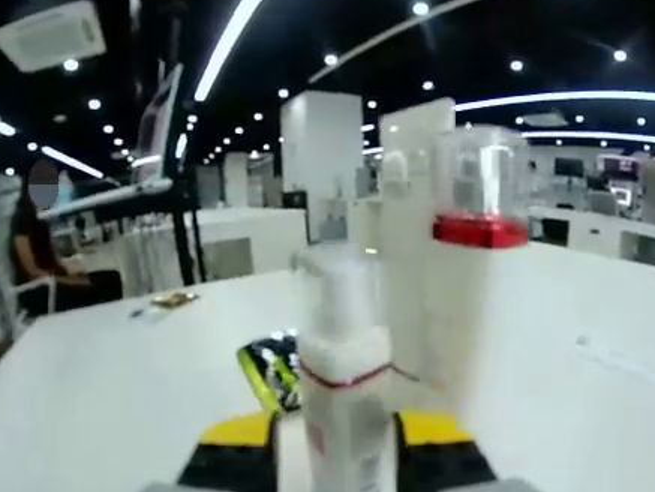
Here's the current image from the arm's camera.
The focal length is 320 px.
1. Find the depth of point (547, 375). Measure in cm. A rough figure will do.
19 cm
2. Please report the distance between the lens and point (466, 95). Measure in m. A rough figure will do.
4.52 m
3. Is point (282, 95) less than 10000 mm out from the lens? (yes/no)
Yes
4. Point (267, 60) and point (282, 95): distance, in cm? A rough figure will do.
112 cm
